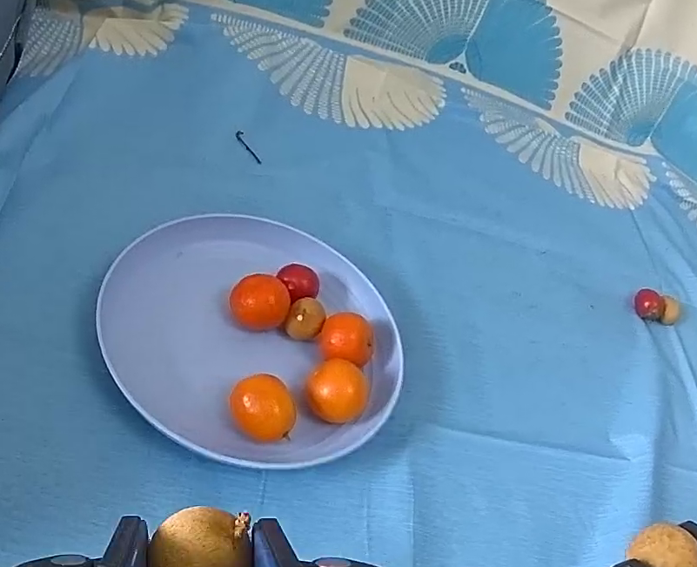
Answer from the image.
### Please report the distance between the lens and point (283,16).
approximately 0.677 m

### Please report the distance between the lens and point (400,557).
approximately 0.346 m

### Please report the distance between the lens and point (307,340).
approximately 0.423 m

### Please report the distance between the lens and point (283,205).
approximately 0.517 m

### Please report the distance between the lens and point (228,262).
approximately 0.441 m

### Please report the distance between the lens and point (88,389).
approximately 0.349 m

### Give me the range from the camera to point (449,199).
approximately 0.595 m

